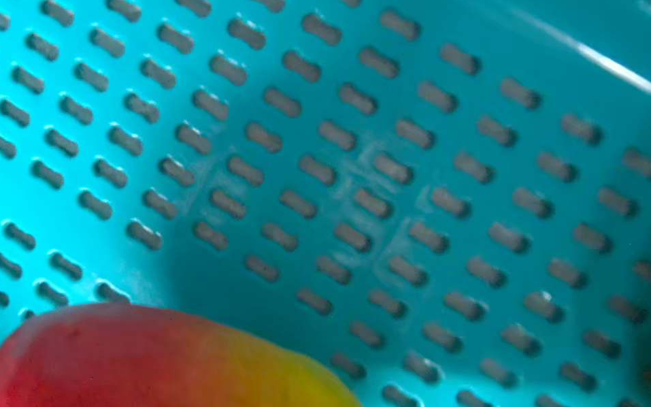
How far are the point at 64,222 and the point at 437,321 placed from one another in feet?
0.324

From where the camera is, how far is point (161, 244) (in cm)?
11.4

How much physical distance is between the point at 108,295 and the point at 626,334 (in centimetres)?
12.7

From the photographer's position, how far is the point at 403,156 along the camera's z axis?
0.385 ft

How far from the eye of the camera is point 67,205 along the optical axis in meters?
0.109

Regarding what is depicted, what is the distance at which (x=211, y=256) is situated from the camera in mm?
115

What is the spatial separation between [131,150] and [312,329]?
0.211 feet

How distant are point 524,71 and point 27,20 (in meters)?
0.120

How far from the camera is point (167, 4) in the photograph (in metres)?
0.107

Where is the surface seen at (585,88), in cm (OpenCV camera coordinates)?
(5.4, -2.4, 12.0)

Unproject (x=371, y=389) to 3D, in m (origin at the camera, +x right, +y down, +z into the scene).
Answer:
(0.010, 0.045, 0.123)

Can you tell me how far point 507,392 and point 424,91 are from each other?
72mm

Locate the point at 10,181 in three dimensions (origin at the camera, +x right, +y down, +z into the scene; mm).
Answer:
(-84, -6, 106)

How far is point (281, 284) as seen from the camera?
0.386 ft

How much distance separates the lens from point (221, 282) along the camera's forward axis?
11.6 centimetres

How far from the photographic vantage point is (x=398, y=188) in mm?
118

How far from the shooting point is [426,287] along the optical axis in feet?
0.399

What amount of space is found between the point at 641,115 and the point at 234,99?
90 millimetres
